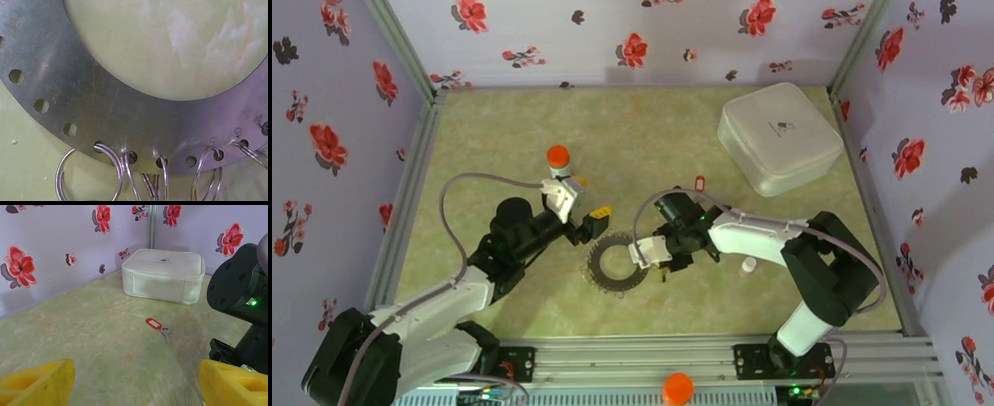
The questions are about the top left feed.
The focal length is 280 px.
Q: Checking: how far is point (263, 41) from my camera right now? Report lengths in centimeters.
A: about 11.0 cm
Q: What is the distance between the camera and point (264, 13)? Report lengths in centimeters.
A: about 10.9 cm
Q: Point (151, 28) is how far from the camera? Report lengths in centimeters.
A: about 9.9 cm
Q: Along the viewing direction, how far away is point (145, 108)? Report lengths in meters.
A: about 0.098 m
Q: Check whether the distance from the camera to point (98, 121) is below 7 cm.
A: nope
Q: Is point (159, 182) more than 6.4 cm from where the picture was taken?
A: yep
